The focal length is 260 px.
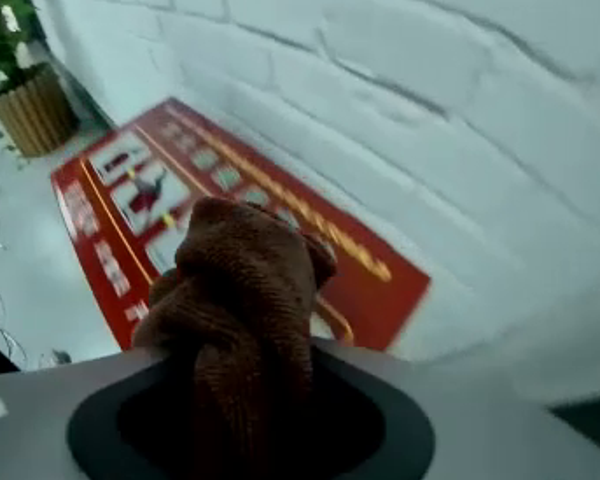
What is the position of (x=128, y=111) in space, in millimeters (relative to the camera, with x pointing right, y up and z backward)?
(-503, 380, -629)

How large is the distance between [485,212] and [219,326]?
7.85 inches

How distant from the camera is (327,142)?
0.808ft

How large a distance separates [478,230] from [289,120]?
0.20 meters

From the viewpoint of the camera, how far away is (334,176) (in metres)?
0.27

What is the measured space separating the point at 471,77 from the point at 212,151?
0.21 meters

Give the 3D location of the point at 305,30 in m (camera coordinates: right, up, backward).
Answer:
(0.009, 0.172, -0.182)

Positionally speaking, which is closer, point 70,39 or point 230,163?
point 230,163

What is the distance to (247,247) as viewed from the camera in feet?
0.32

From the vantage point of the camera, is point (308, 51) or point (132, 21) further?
point (132, 21)

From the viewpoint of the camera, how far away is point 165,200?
0.20 metres

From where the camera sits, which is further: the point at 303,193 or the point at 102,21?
the point at 102,21

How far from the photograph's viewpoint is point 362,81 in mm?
184

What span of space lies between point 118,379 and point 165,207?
162 millimetres

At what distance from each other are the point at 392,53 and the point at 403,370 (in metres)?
0.19

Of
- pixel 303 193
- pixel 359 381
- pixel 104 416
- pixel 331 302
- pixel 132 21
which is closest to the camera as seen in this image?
pixel 104 416

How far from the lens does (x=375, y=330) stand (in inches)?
6.30

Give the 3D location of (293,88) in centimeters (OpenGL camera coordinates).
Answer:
(-0.4, 14.5, -23.1)

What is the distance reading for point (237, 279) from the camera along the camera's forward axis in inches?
3.67

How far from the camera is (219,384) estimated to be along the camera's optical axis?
0.264ft

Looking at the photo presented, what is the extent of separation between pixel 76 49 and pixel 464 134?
4.512 ft

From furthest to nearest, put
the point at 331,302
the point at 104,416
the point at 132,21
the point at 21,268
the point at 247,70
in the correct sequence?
the point at 21,268 > the point at 132,21 > the point at 247,70 > the point at 331,302 > the point at 104,416

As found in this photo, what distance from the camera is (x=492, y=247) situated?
19.3 centimetres
